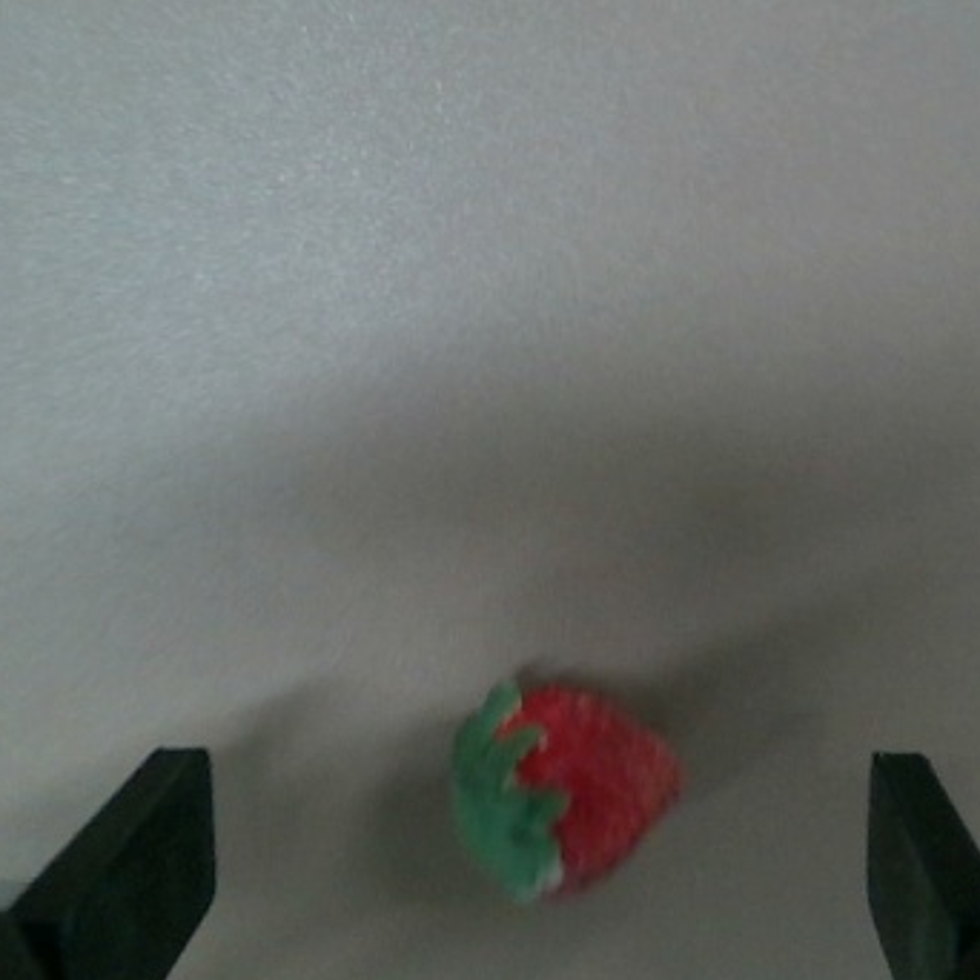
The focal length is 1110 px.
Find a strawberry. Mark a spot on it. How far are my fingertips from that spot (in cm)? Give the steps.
Where the fingertips would meet: at (543, 776), depth ~ 16.4 cm
Strawberry: at (563, 780), depth ~ 16.5 cm
Ahead = object depth - fingertip depth = 16.5 - 16.4 = 0.1 cm
Right of the fingertips ~ 0.3 cm
Down from the fingertips ~ 0.1 cm
Distance = sqrt(ahead**2 + right**2 + down**2) = sqrt(0.1**2 + 0.3**2 + 0.1**2) = 0.3 cm
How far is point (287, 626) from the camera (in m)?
0.171
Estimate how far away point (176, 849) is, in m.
0.138
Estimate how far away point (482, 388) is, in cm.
17.2
